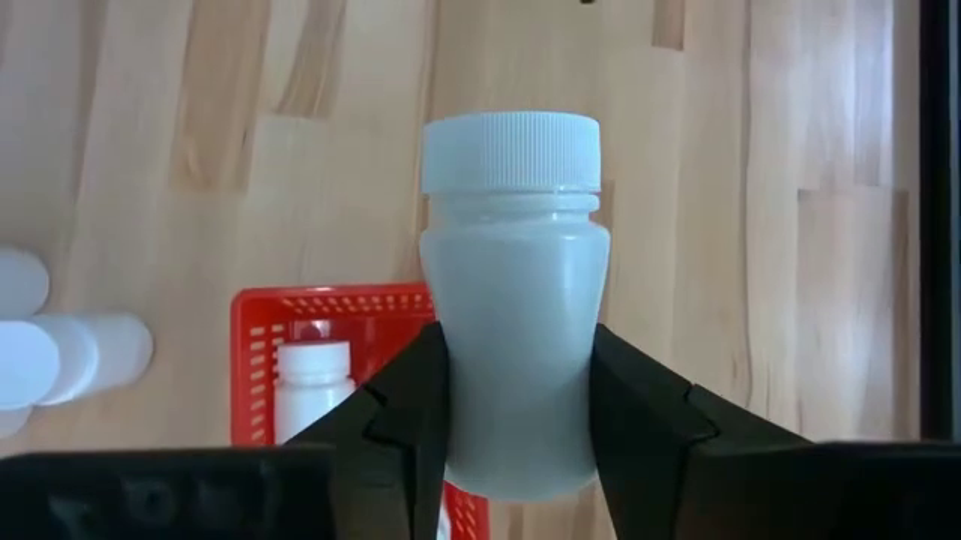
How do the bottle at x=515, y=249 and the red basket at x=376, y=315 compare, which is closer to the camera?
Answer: Pretty sure it's the bottle.
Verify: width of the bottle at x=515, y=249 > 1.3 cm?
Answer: Yes
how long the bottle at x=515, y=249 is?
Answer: My estimate is 7.0 cm.
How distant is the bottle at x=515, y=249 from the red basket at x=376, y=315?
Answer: That's roughly 20.0 cm.
